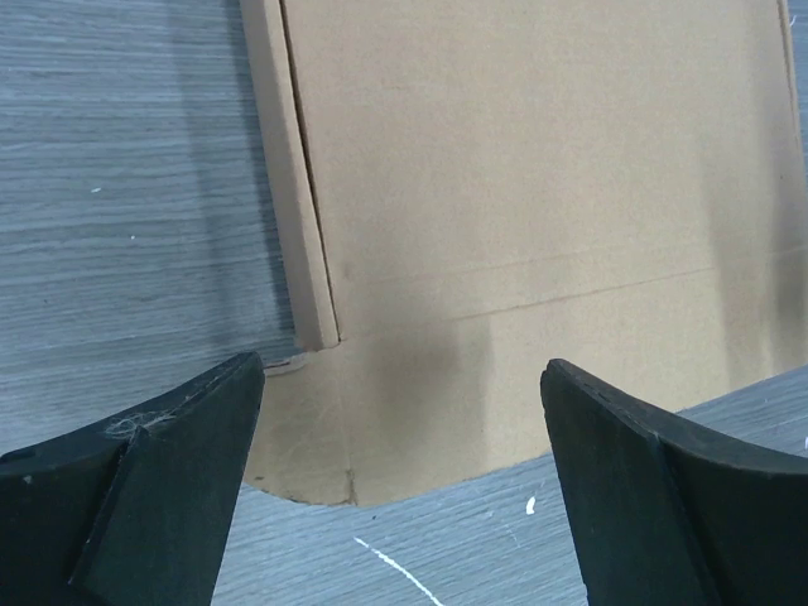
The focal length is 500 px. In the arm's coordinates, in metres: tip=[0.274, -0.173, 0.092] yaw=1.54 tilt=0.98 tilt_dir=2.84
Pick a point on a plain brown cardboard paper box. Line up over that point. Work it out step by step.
Plain brown cardboard paper box: pixel (518, 183)
Spot straight below the gripper: (378, 357)
Offset right in the image: about 0.053 m
Offset up in the image: about 0.065 m
Image right, in the arm's axes = (cos(yaw), sin(yaw)) = (cos(1.54), sin(1.54)) = (0.031, 1.000)
Image up, in the arm's axes = (-sin(yaw), cos(yaw)) = (-1.000, 0.031)
Move = offset right * image right + offset up * image up = 0.053 * (0.031, 1.000) + 0.065 * (-1.000, 0.031) = (-0.063, 0.055) m
Goal = tip + move = (0.274, -0.173) + (-0.063, 0.055) = (0.211, -0.118) m
Distance to move = sqrt((-0.063)^2 + 0.055^2) = 0.084 m
Lined up to begin with (within 0.02 m)? 0.084 >= 0.02, so no
